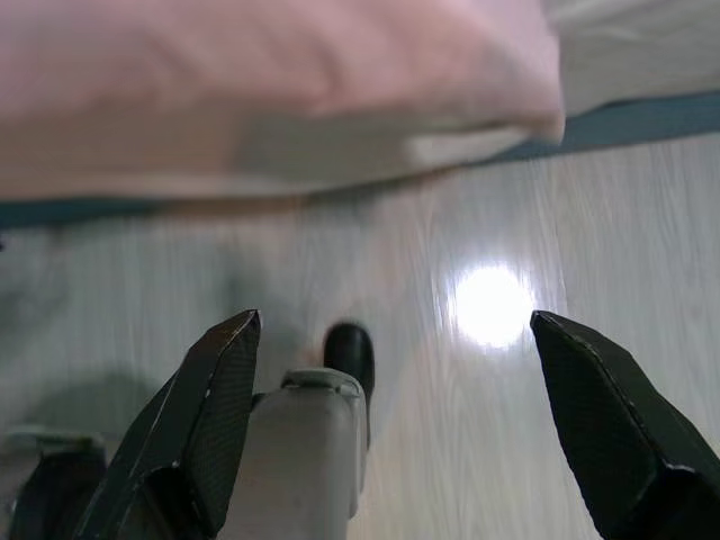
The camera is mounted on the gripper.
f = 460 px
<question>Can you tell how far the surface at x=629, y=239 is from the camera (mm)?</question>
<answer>627 mm</answer>
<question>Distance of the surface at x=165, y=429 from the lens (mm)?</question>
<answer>71 mm</answer>
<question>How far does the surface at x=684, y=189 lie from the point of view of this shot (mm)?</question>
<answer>625 mm</answer>
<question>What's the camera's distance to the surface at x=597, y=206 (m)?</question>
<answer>0.630 m</answer>
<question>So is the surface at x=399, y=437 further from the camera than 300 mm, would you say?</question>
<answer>yes</answer>
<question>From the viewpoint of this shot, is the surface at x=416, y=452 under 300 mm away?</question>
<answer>no</answer>
